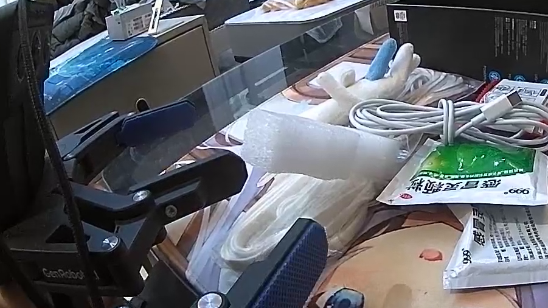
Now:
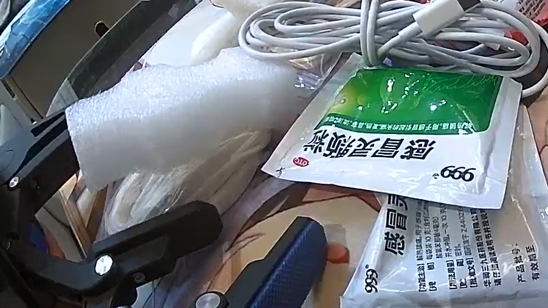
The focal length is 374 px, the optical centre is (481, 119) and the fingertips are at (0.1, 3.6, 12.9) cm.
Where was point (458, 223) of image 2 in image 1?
[516, 230]
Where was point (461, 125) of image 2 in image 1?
[516, 170]
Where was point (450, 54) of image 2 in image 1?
[499, 138]
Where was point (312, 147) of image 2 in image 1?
[413, 188]
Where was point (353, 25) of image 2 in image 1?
[435, 116]
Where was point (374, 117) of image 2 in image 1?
[455, 171]
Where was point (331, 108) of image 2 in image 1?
[421, 168]
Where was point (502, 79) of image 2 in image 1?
[535, 151]
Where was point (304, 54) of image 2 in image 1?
[403, 132]
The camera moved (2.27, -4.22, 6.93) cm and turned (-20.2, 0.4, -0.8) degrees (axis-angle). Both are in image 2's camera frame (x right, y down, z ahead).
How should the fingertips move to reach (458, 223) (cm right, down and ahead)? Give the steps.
Match in image 1: (516, 230)
Lens distortion: small
With the camera's turn undone = (516, 230) rotated by (20.2, -0.4, 0.8) degrees = (511, 95)
Parallax in y = 95 - 223 = -128 px
Pixels from centre = 95 - 119 = -24 px
Depth = (focal length * move down - pixels from centre * move ahead) / parallax = (374 * (-4.22) - (-24) * 6.93) / (-128) = (-1578.28 - (-166.32)) / (-128) = -1411.96 / (-128) = 11.0 cm
Right of the camera = (x - centre x) * depth / focal length = (458 - 481) * 11.0 / 374 = -0.7 cm
Down from the camera = (y - centre y) * depth / focal length = (223 - 119) * 11.0 / 374 = 3.1 cm
From the fingertips = (right, down, depth) - fingertips = (-0.7, 3.1, 11.0) - (0.1, 3.6, 12.9) = (-0.8, -0.5, -1.9) cm
Would closing now pinch that exact spot? yes
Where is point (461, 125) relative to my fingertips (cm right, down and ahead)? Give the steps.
Match in image 1: (516, 170)
Lens distortion: small
With the camera's turn undone = (516, 170) rotated by (20.2, -0.4, 0.8) degrees = (514, 37)
Parallax in y = 37 - 125 = -88 px
Pixels from centre = 37 - 119 = -82 px
Depth = (focal length * move down - pixels from centre * move ahead) / parallax = (374 * (-4.22) - (-82) * 6.93) / (-88) = (-1578.28 - (-568.26)) / (-88) = -1010.02 / (-88) = 11.5 cm
Right of the camera = (x - centre x) * depth / focal length = (461 - 481) * 11.5 / 374 = -0.6 cm
Down from the camera = (y - centre y) * depth / focal length = (125 - 119) * 11.5 / 374 = 0.2 cm
From the fingertips = (right, down, depth) - fingertips = (-0.6, 0.2, 11.5) - (0.1, 3.6, 12.9) = (-0.7, -3.4, -1.4) cm
Would closing now pinch that exact spot? no
